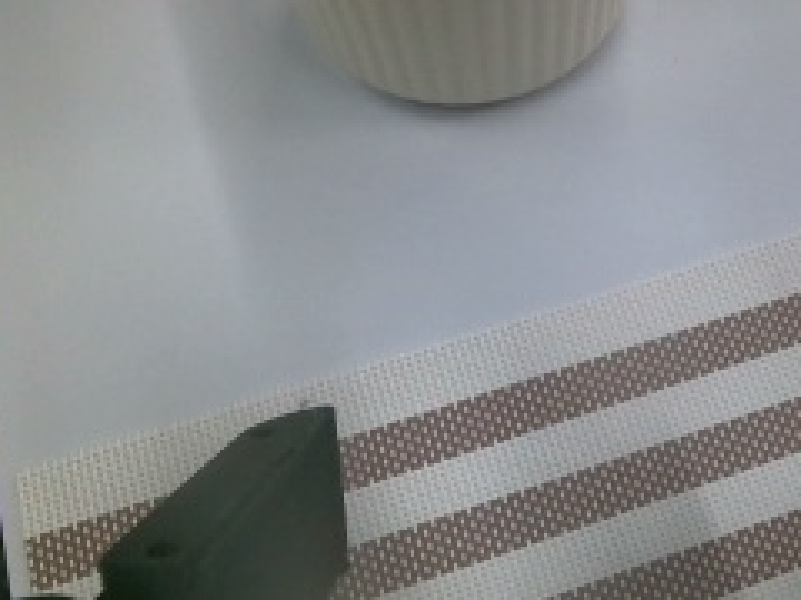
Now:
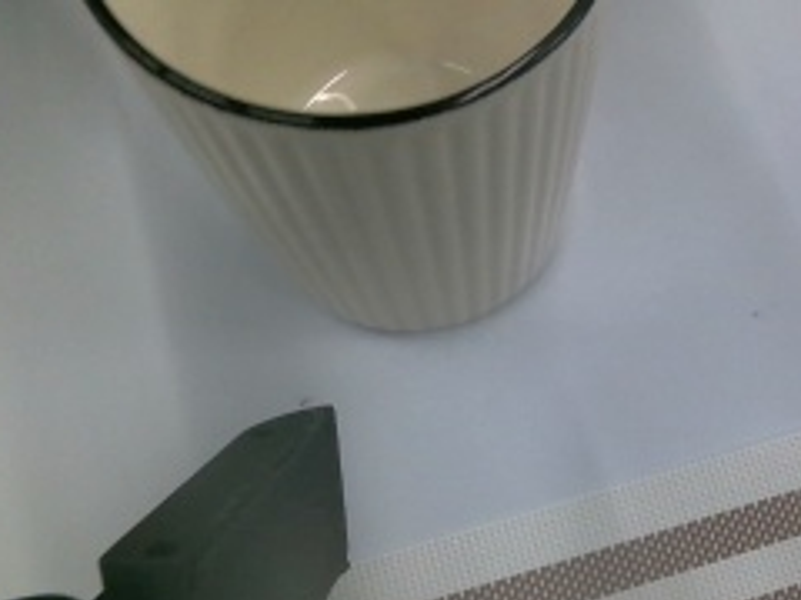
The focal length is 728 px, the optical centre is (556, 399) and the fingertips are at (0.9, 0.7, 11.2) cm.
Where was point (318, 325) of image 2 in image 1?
[353, 102]
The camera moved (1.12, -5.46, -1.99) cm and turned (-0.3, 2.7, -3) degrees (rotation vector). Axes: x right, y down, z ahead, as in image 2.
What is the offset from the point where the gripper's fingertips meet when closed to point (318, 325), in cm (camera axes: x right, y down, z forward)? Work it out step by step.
In image 1: (353, 102)
Lens distortion: small
Without the rotation = (353, 102) rotated by (0.3, -2.7, 3) degrees = (331, 82)
Shift in y = 82 - 325 = -243 px
Pixels from centre = 82 - 399 = -317 px
Depth = (focal length × move down - pixels from centre × move ahead) / shift = (728 × (-5.46) - (-317) × (-1.99)) / (-243) = (-3974.88 - 630.83) / (-243) = -4605.71 / (-243) = 19.0 cm
Right of the camera = (x - centre x) × depth / focal length = (318 - 556) × 19.0 / 728 = -6.2 cm
Down from the camera = (y - centre y) × depth / focal length = (325 - 399) × 19.0 / 728 = -1.9 cm
From the fingertips = (right, down, depth) - fingertips = (-6.2, -1.9, 19.0) - (0.9, 0.7, 11.2) = (-7.1, -2.6, 7.8) cm
Would closing now pinch that exact spot? no
